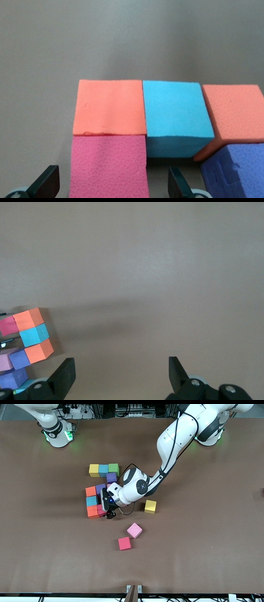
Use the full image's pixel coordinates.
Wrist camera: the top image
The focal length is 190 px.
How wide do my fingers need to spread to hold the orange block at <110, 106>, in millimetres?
61 millimetres
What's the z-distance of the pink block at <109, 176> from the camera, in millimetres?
135 millimetres
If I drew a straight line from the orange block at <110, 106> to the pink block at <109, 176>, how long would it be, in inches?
2.4 inches
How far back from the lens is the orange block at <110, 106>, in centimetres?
16.7 centimetres
